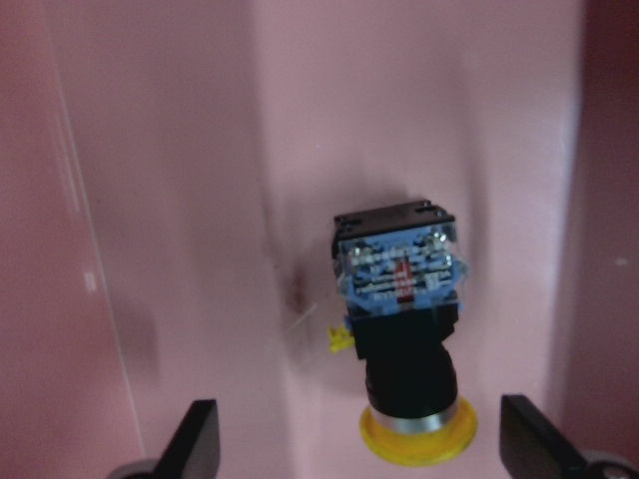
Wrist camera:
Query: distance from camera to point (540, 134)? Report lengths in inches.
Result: That's 5.8 inches.
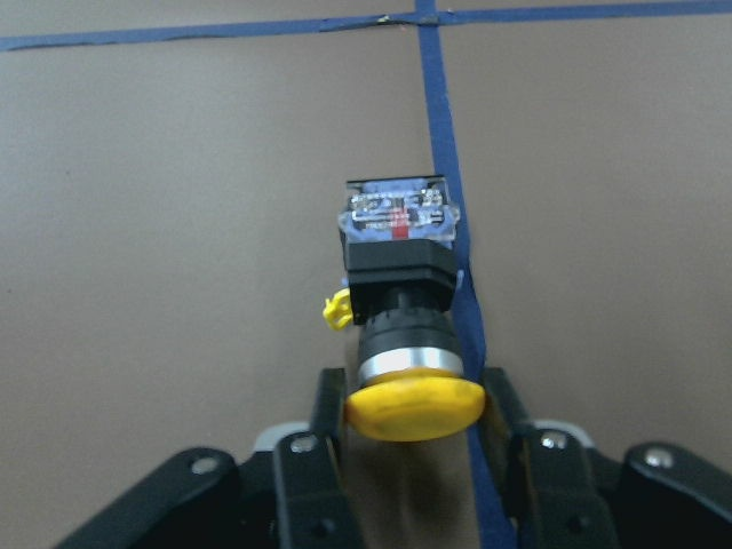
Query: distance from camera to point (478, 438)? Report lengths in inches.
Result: That's 6.2 inches.
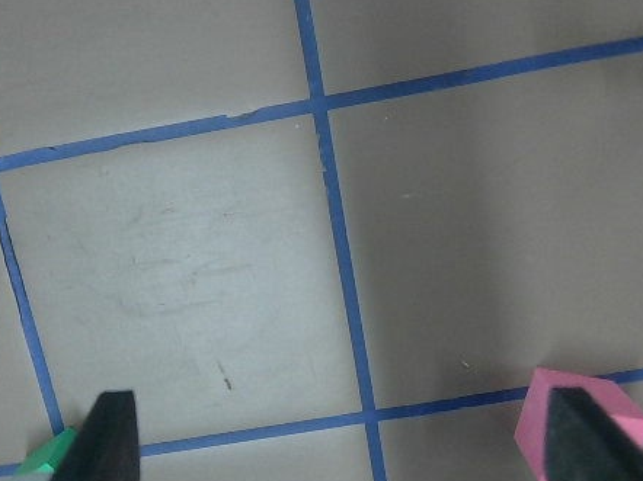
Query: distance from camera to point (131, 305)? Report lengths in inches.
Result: That's 19.4 inches.
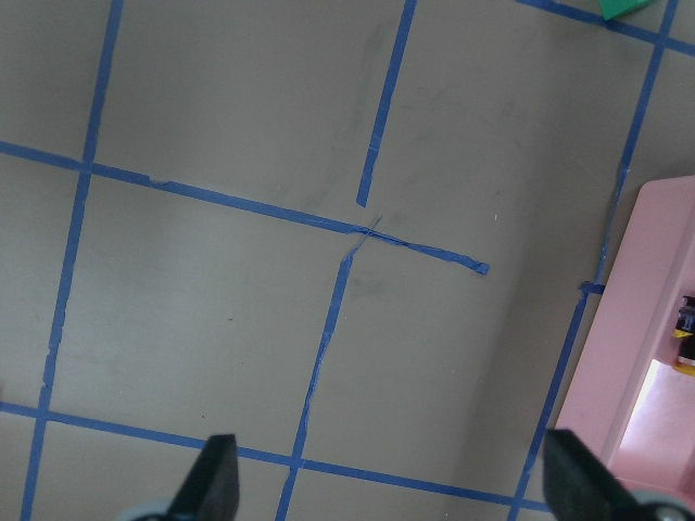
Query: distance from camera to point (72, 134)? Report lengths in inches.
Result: That's 17.1 inches.
